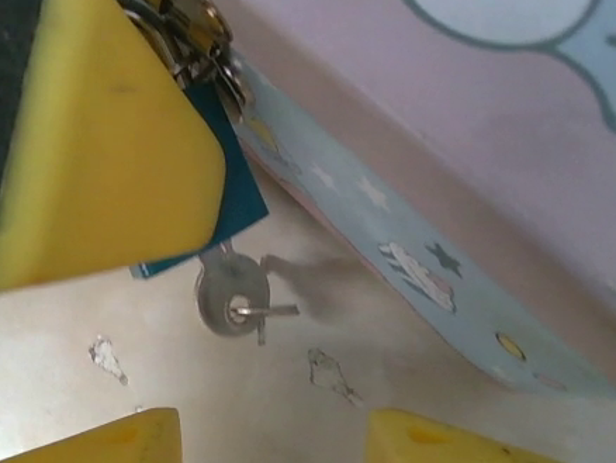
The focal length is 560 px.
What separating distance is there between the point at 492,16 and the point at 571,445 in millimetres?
105

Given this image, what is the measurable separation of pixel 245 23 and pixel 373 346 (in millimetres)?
85

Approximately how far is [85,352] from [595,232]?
4.40 inches

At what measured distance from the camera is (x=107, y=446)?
7.5 cm

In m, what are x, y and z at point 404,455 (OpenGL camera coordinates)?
(0.013, -0.030, -0.074)

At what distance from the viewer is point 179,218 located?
0.075 metres

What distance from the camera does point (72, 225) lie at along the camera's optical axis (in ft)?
0.178

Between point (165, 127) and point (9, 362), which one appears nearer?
point (165, 127)

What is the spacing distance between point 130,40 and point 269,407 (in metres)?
0.091

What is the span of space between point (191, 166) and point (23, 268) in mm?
31

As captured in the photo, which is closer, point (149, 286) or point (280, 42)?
point (280, 42)

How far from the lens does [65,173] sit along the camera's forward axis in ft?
0.172

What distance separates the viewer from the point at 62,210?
53mm

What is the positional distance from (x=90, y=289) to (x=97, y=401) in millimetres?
26

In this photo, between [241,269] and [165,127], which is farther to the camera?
[241,269]

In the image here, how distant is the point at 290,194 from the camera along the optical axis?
0.442ft

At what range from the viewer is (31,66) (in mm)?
50

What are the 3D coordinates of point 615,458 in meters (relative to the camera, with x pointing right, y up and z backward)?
(0.068, -0.050, -0.126)

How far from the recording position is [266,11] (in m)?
0.061

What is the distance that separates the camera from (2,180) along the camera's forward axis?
0.049 m

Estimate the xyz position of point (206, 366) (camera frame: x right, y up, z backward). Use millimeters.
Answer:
(-24, -31, -127)
